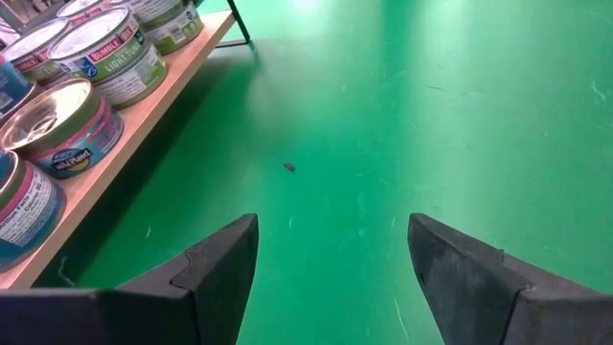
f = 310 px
[INFO] TCP move to the can located at (62, 130) (L/R, U/D, F/B) (mm): left 203, up 6 and forward 139
[INFO] depth to the tin located at (101, 46) (mm): 273
[INFO] sideways offset of the tin located at (101, 46) from fingertips (mm): left 196
